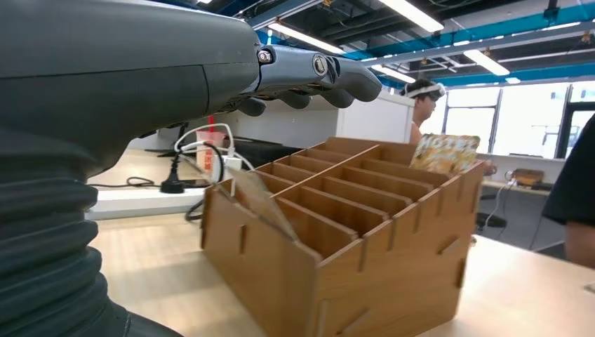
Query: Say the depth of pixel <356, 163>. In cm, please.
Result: 28.9
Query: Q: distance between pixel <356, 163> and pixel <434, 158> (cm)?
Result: 7.0
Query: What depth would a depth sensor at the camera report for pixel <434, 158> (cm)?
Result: 24.7
